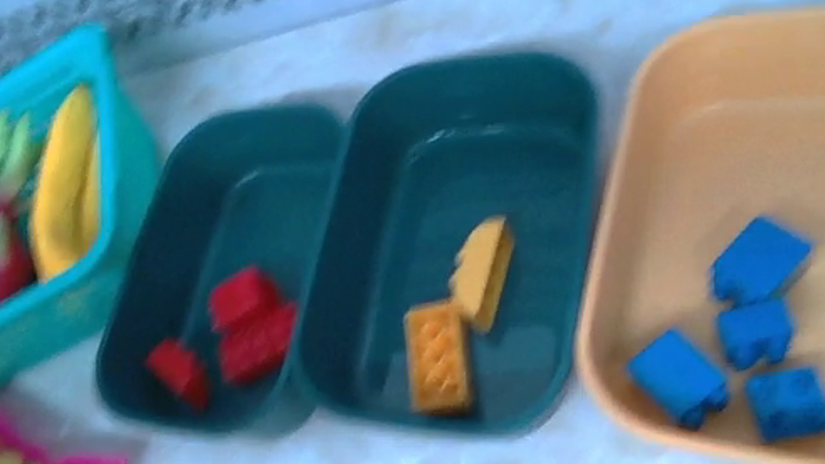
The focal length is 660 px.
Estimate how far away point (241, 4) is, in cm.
59.6
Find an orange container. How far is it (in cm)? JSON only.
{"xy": [793, 116], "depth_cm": 38.8}
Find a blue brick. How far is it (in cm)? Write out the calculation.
Pixel: (787, 399)
Opposite edges: (784, 369), (794, 436)
Size in the image = sqrt((794 - 784)^2 + (436 - 369)^2) = 68 px
Actual size: about 3.2 cm
Distance = focal length * actual size / size in the image = 660 * 3.2 / 68 = 31.1 cm
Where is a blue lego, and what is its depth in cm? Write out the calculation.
Pixel: (671, 370)
Opposite edges: (647, 347), (714, 411)
Size in the image = sqrt((714 - 647)^2 + (411 - 347)^2) = 93 px
Actual size: about 4.5 cm
Distance = focal length * actual size / size in the image = 660 * 4.5 / 93 = 31.9 cm
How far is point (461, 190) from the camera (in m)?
0.47
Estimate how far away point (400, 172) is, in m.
0.48
